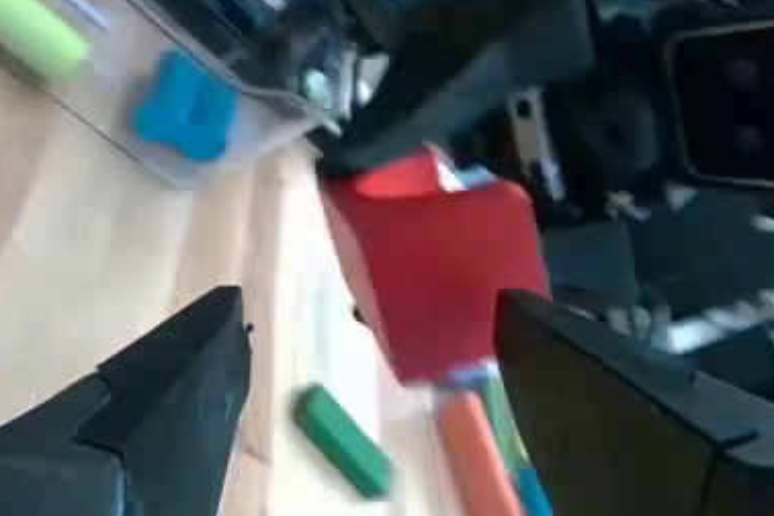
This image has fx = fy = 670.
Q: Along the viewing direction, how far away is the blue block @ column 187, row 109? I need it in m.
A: 0.387 m.
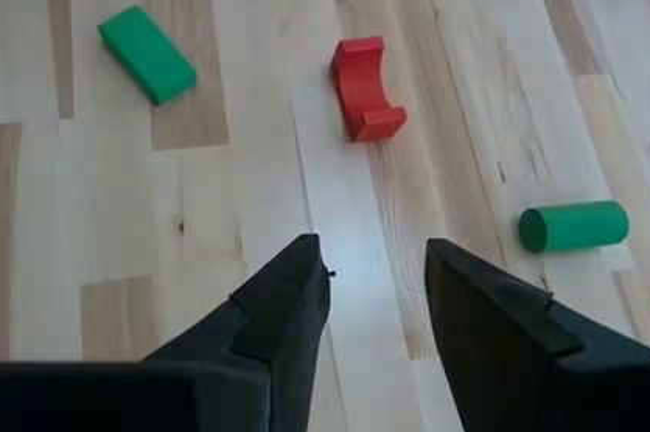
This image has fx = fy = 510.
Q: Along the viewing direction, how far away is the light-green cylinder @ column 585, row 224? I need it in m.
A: 0.314 m.
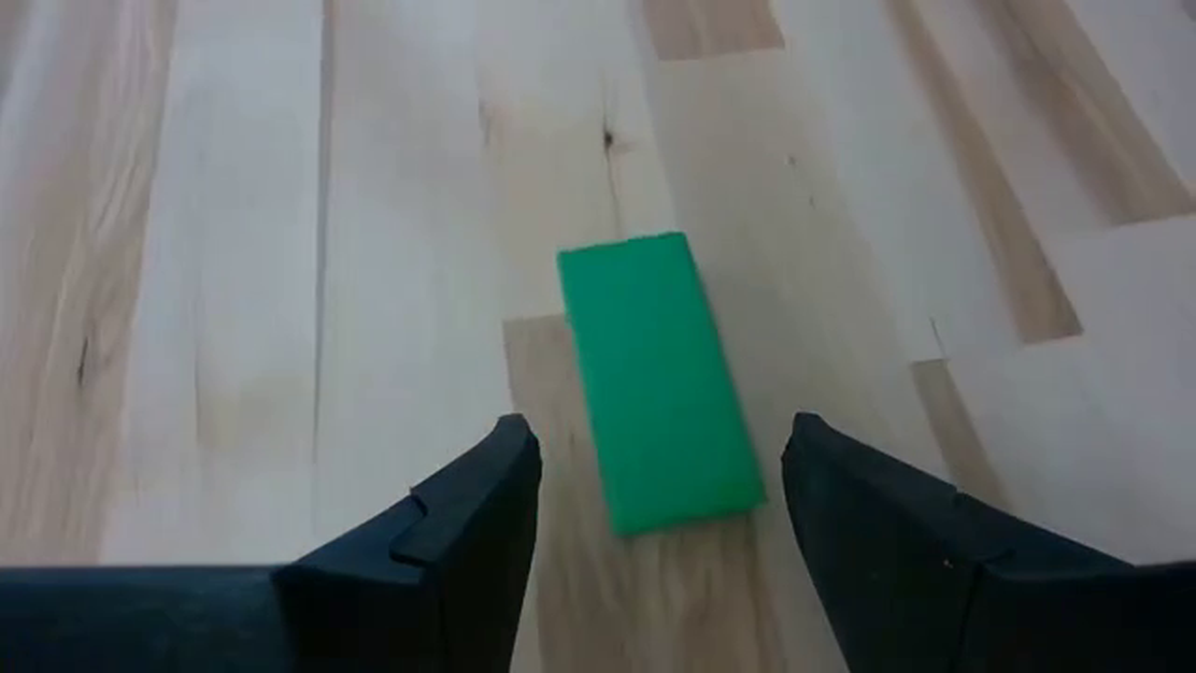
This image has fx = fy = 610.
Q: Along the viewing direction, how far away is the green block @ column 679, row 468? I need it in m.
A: 0.115 m.
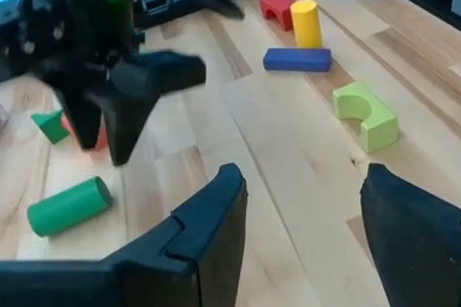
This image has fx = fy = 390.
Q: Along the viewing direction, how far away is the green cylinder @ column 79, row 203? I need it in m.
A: 0.325 m.
